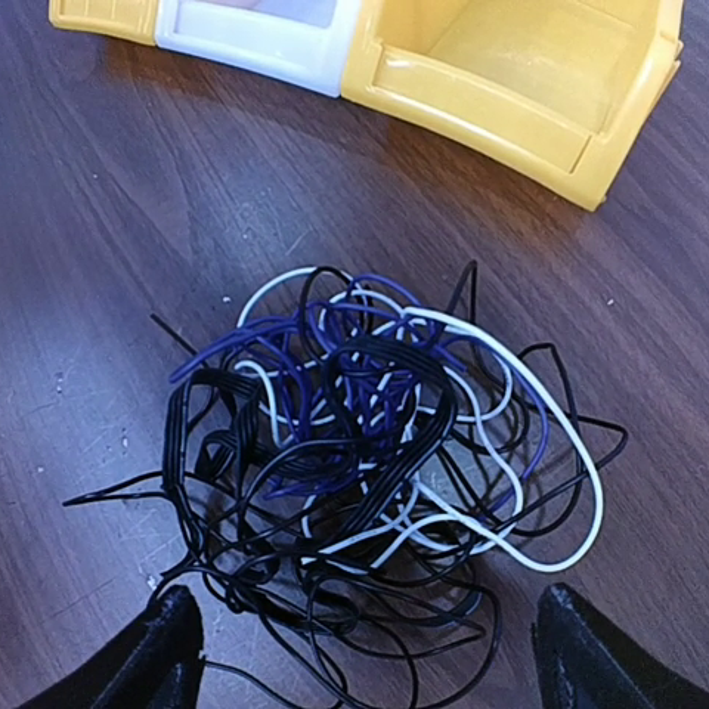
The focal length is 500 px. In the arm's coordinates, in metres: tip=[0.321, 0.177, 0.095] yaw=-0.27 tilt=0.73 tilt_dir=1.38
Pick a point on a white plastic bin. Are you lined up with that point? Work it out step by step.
White plastic bin: at (288, 40)
Spot straight below the gripper: (384, 571)
Offset right in the image ≈ -0.035 m
Offset up in the image ≈ 0.219 m
Image right, in the arm's axes = (cos(yaw), sin(yaw)) = (cos(-0.27), sin(-0.27)) = (0.964, -0.267)
Image up, in the arm's axes = (-sin(yaw), cos(yaw)) = (0.267, 0.964)
Move = offset right × image right + offset up × image up = -0.035 × (0.964, -0.267) + 0.219 × (0.267, 0.964) = (0.025, 0.220) m
New position = tip + move = (0.321, 0.177) + (0.025, 0.220) = (0.346, 0.397) m
Length of the move = √(0.025² + 0.220²) = 0.221 m
Lined up (within 0.02 m)? 0.221 ≥ 0.02, so no
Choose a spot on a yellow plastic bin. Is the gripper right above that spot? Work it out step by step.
Yellow plastic bin: at (545, 84)
Spot straight below the gripper: (384, 571)
Offset right in the image ≈ 0.091 m
Offset up in the image ≈ 0.221 m
Image right, in the arm's axes = (cos(yaw), sin(yaw)) = (cos(-0.27), sin(-0.27)) = (0.964, -0.267)
Image up, in the arm's axes = (-sin(yaw), cos(yaw)) = (0.267, 0.964)
Move = offset right × image right + offset up × image up = 0.091 × (0.964, -0.267) + 0.221 × (0.267, 0.964) = (0.147, 0.189) m
New position = tip + move = (0.321, 0.177) + (0.147, 0.189) = (0.468, 0.366) m
Length of the move = √(0.147² + 0.189²) = 0.239 m
Lined up (within 0.02 m)? 0.239 ≥ 0.02, so no
